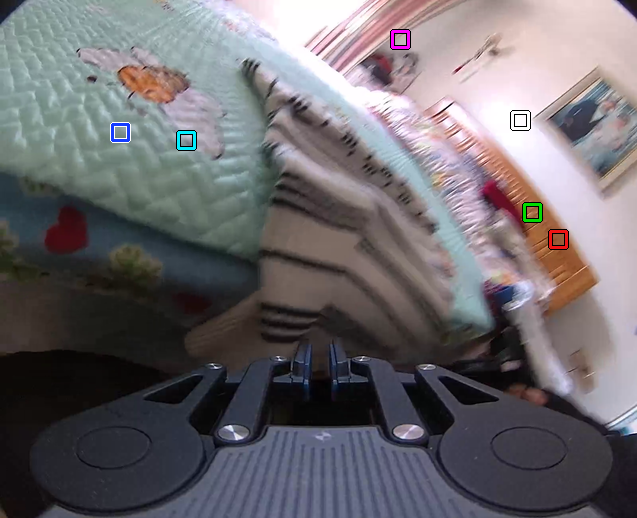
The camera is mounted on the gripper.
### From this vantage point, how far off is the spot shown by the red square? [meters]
1.278

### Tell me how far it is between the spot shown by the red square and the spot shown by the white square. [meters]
1.015

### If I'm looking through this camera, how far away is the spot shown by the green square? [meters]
1.405

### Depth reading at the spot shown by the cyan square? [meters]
0.185

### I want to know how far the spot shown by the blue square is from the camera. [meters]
0.138

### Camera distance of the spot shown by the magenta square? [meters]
2.142

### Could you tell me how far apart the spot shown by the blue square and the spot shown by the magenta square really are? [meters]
3.100

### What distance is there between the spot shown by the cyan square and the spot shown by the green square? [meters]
1.833

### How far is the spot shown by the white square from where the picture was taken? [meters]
1.613

